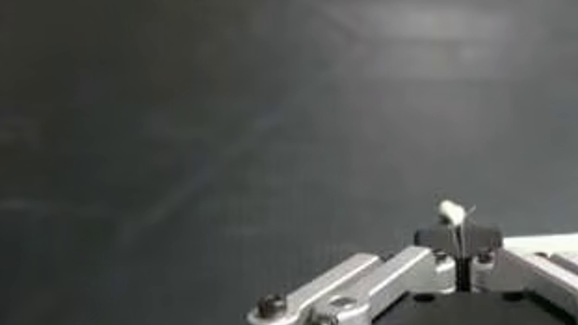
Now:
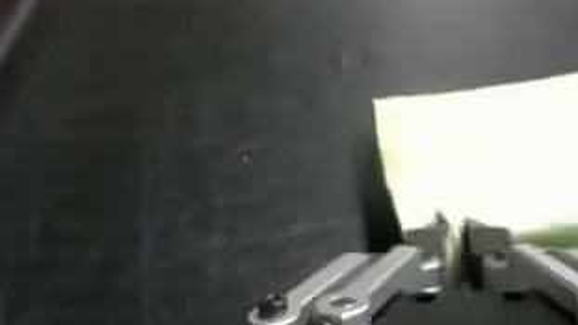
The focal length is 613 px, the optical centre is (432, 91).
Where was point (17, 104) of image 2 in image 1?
out of view
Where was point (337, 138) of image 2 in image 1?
out of view
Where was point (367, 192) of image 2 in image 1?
out of view
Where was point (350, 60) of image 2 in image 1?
out of view
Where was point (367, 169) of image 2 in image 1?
out of view
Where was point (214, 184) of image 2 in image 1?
out of view
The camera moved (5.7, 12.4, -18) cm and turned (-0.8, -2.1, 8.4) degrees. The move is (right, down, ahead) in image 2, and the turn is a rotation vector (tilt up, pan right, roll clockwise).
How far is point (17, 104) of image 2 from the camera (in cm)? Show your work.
Same point in image 1: out of view, so can't triangulate
Depth by eye ~ 31.9 cm
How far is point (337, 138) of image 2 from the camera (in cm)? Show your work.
Same point in image 1: out of view, so can't triangulate
Depth by eye ~ 30.4 cm
